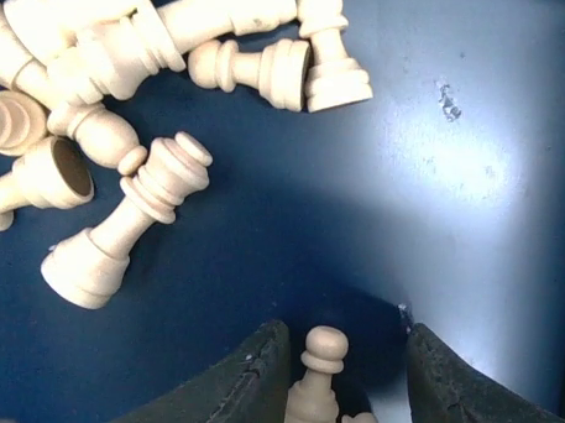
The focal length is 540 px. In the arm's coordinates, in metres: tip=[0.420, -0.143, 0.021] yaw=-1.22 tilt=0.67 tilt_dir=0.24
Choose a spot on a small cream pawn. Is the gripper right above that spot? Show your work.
Small cream pawn: at (48, 181)
Going straight down, the gripper lands at: (345, 333)
Gap right in the image ≈ -0.068 m
Gap up in the image ≈ 0.043 m
Image right, in the arm's axes = (cos(yaw), sin(yaw)) = (cos(-1.22), sin(-1.22)) = (0.344, -0.939)
Image up, in the arm's axes = (-sin(yaw), cos(yaw)) = (0.939, 0.344)
Move = gap right × image right + gap up × image up = -0.068 × (0.344, -0.939) + 0.043 × (0.939, 0.344) = (0.017, 0.079) m
Goal = tip + move = (0.420, -0.143) + (0.017, 0.079) = (0.437, -0.064) m
Length of the move = √(0.017² + 0.079²) = 0.081 m
Lined up (within 0.02 m)? 0.081 ≥ 0.02, so no
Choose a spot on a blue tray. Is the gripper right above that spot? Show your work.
Blue tray: at (518, 199)
Going straight down, the gripper lands at: (345, 333)
Gap right in the image ≈ 0.048 m
Gap up in the image ≈ 0.037 m
Image right, in the arm's axes = (cos(yaw), sin(yaw)) = (cos(-1.22), sin(-1.22)) = (0.344, -0.939)
Image up, in the arm's axes = (-sin(yaw), cos(yaw)) = (0.939, 0.344)
Move = gap right × image right + gap up × image up = 0.048 × (0.344, -0.939) + 0.037 × (0.939, 0.344) = (0.051, -0.032) m
Goal = tip + move = (0.420, -0.143) + (0.051, -0.032) = (0.471, -0.175) m
Length of the move = √(0.051² + (-0.032)²) = 0.060 m
Lined up (within 0.02 m)? 0.060 ≥ 0.02, so no
